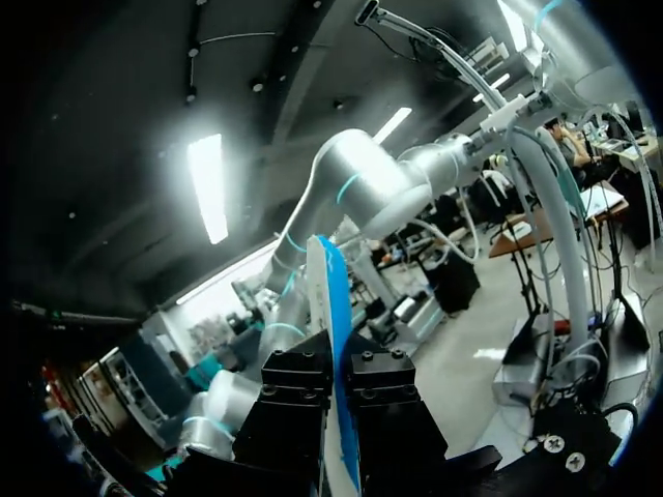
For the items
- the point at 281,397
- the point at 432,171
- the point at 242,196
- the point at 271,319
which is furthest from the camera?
the point at 242,196

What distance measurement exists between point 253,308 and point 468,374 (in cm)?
149.8

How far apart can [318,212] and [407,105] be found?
4.591 metres

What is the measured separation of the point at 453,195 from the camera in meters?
3.971

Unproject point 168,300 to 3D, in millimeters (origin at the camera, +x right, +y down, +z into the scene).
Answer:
(-4111, 1120, 4067)

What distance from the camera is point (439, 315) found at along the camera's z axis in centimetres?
186.5

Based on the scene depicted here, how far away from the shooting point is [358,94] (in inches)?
107.43

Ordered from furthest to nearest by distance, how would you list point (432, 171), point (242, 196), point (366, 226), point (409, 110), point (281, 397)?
point (242, 196)
point (409, 110)
point (432, 171)
point (366, 226)
point (281, 397)

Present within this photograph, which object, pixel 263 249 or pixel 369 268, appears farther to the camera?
pixel 263 249

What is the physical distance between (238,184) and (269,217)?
75.30 inches

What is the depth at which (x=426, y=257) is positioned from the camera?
82.39 inches

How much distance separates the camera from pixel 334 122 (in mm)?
3162

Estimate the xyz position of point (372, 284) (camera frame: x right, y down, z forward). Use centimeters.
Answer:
(34.2, 29.1, 213.0)

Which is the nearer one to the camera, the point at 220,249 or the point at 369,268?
the point at 369,268

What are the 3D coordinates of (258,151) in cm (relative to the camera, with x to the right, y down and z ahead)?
(-115.6, -150.4, 280.2)

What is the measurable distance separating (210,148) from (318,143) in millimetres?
2272

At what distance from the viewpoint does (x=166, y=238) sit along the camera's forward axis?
305.9 cm

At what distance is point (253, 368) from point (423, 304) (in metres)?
1.618

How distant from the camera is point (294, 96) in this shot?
184.6 cm

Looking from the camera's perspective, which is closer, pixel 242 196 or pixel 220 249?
pixel 242 196

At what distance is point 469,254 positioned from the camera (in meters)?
2.869

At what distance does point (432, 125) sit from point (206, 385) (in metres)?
6.926

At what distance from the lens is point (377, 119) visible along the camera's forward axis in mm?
3677
